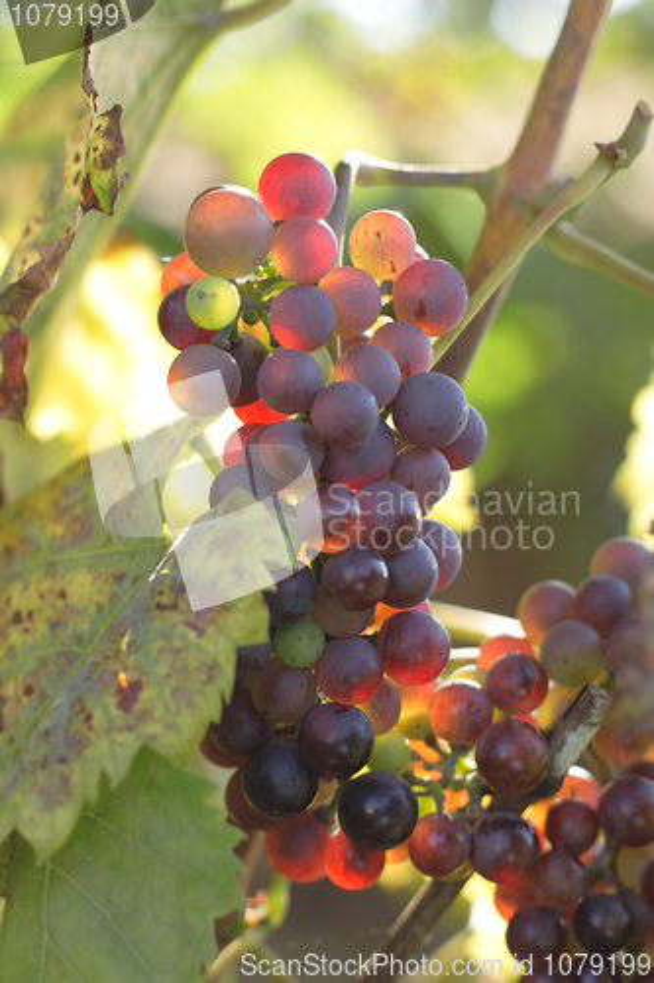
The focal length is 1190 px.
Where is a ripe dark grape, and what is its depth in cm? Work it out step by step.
Location: (228, 232)
Endpoints: (217, 187), (238, 276)
Size in pixels = sqrt((238 - 217)^2 + (276 - 187)^2) = 91 px
Actual size ≈ 1.5 cm
Depth = focal length * actual size / size in pixels = 1190 * 1.5 / 91 = 19.6 cm
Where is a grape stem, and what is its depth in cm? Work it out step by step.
Location: (556, 211)
Endpoints: (435, 364), (651, 111)
Size in pixels = sqrt((651 - 435)^2 + (364 - 111)^2) = 333 px
Actual size ≈ 6.2 cm
Depth = focal length * actual size / size in pixels = 1190 * 6.2 / 333 = 22.2 cm
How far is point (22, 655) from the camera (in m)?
0.213
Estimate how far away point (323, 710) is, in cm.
19.9
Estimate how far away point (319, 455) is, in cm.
19.5
